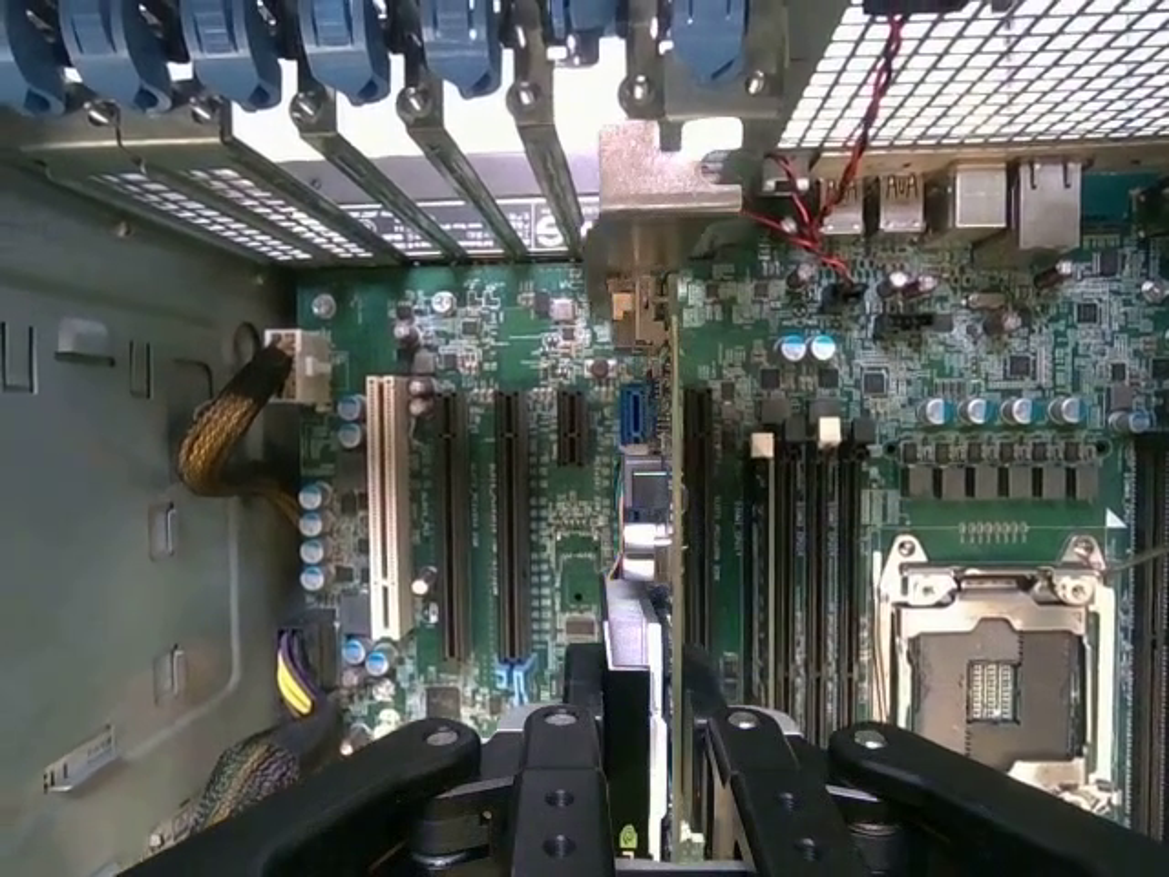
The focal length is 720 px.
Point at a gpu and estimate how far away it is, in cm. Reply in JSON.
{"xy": [631, 622], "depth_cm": 15.0}
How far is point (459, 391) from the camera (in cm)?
23.5
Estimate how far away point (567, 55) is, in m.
0.128
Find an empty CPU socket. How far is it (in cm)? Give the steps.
Position in the image: (994, 667)
Edges: (877, 650), (1113, 679)
Size in pixels = √((1113 − 877)² + (679 − 650)²) = 238 px
True size ≈ 7.5 cm
Distance from the camera = focal length × true size / size in pixels = 720 × 7.5 / 238 = 22.7 cm
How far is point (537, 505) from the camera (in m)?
0.240
